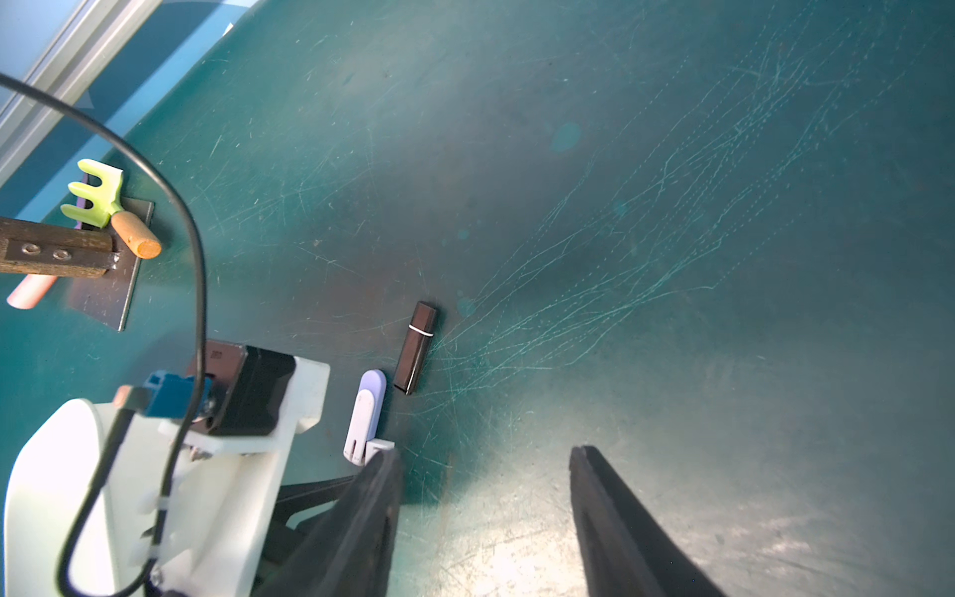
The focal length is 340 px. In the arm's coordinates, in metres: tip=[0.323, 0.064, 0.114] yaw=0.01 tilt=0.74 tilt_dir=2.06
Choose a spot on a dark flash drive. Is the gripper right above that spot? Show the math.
Dark flash drive: pixel (419, 337)
Spot straight below the gripper: (551, 412)
Error right in the picture ≈ -0.085 m
Error up in the picture ≈ 0.040 m
Picture right, in the arm's axes = (cos(yaw), sin(yaw)) = (cos(0.01), sin(0.01)) = (1.000, 0.010)
Picture up, in the arm's axes = (-sin(yaw), cos(yaw)) = (-0.010, 1.000)
Move = error right · picture right + error up · picture up = -0.085 · (1.000, 0.010) + 0.040 · (-0.010, 1.000) = (-0.085, 0.039) m
Target = tip + move = (0.323, 0.064) + (-0.085, 0.039) = (0.238, 0.103) m
Distance to move = √((-0.085)² + 0.039²) = 0.094 m
Lined up (within 0.02 m)? 0.094 ≥ 0.02, so no
